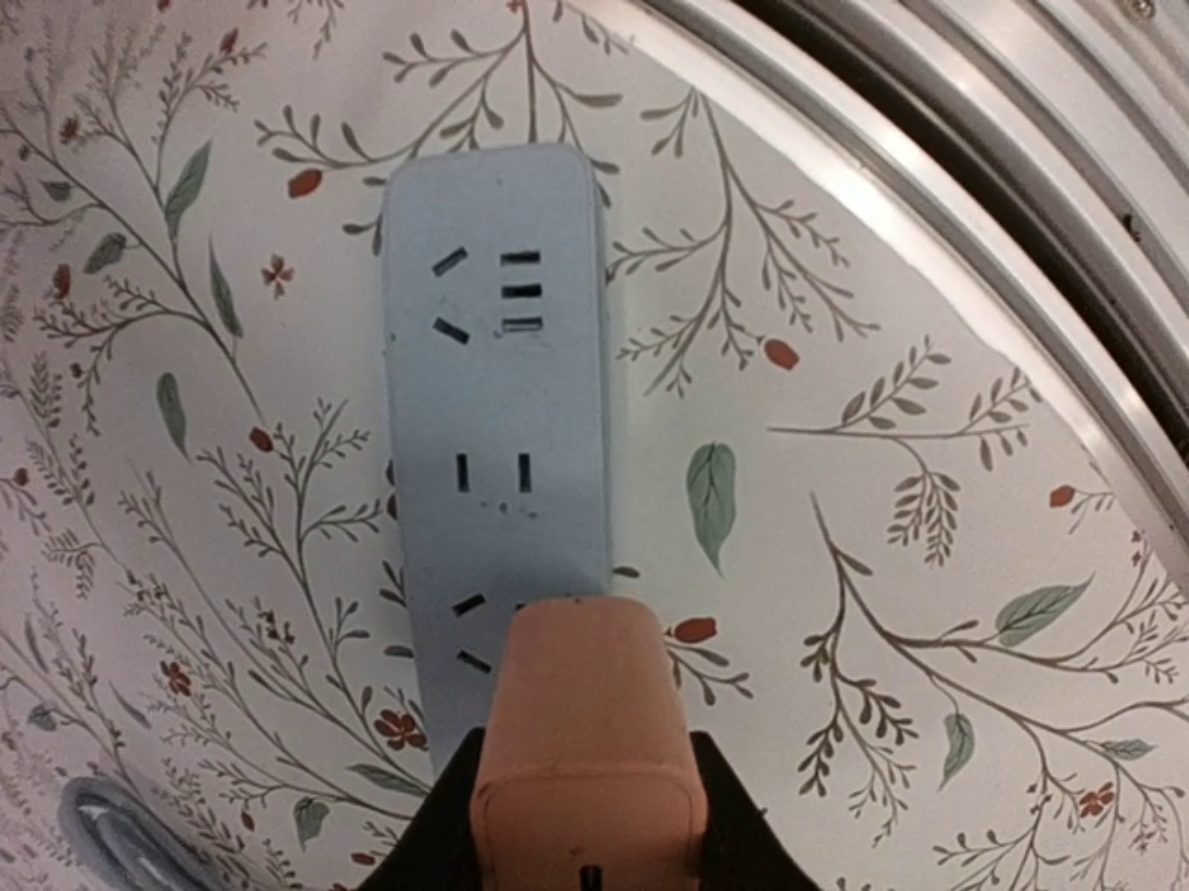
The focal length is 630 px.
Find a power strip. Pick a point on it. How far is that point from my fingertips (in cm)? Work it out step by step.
Where the fingertips would meet: pixel (591, 763), depth ≈ 9.3 cm
Power strip: pixel (493, 232), depth ≈ 11.7 cm
Ahead = object depth − fingertip depth = 11.7 − 9.3 = 2.4 cm
Right of the fingertips ≈ -1.9 cm
Down from the fingertips ≈ -9.2 cm
Distance = √(ahead² + right² + down²) = √(2.4² + (-1.9)² + (-9.2)²) = 9.7 cm
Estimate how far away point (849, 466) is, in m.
0.141
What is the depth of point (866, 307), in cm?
13.5
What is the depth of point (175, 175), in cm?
15.2
